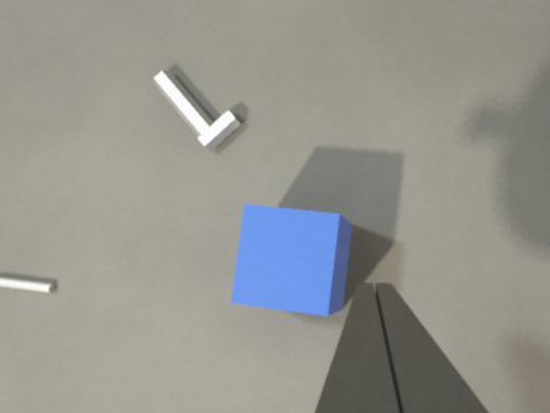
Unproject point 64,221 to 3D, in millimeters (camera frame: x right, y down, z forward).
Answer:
(-89, 6, 250)

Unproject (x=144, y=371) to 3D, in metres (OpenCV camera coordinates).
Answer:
(-0.052, 0.066, 0.233)

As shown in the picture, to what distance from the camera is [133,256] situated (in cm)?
24.0

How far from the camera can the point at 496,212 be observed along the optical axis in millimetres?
207

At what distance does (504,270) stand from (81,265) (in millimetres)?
169

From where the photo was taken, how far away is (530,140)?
8.16 inches

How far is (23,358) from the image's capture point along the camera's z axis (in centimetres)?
24.7

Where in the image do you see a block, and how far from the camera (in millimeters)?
(291,259), 186 millimeters

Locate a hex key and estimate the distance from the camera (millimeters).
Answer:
(195, 113), 233 millimeters

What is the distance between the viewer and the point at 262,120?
9.20 inches

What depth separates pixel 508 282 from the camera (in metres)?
0.203

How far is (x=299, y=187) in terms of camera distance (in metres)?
0.227

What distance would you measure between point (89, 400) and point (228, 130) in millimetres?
123

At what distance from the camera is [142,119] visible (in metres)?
0.247
